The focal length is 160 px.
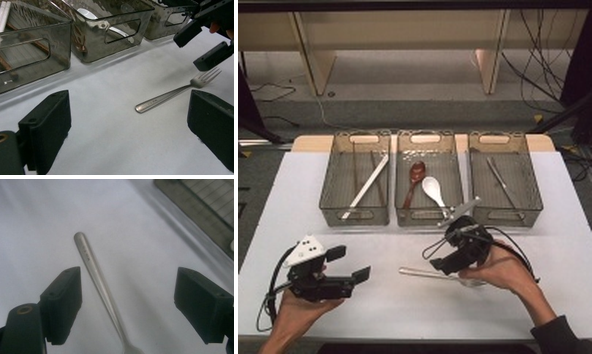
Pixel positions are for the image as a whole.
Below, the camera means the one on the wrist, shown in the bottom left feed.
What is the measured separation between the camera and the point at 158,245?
174 mm

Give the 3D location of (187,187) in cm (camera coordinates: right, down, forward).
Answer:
(8.2, -9.2, 18.5)

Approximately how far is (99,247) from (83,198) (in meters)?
0.071

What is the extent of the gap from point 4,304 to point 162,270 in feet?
0.568

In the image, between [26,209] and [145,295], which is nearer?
[145,295]

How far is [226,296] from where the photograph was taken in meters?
0.066

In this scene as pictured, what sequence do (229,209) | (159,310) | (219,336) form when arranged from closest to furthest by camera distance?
(219,336), (159,310), (229,209)

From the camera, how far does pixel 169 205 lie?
185 mm

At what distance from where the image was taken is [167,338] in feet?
0.488

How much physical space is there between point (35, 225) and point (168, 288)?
0.559ft

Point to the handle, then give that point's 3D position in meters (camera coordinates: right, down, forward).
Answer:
(100, 275), at (-0.017, 0.010, 0.168)

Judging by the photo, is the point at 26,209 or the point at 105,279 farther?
the point at 26,209

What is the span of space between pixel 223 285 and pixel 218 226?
2.37 inches

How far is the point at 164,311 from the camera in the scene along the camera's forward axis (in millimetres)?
155

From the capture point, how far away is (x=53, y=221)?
191mm

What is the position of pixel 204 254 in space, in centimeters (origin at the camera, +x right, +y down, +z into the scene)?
(9.1, -1.3, 16.8)

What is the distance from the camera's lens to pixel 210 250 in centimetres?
16.8

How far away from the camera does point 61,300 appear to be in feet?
0.224
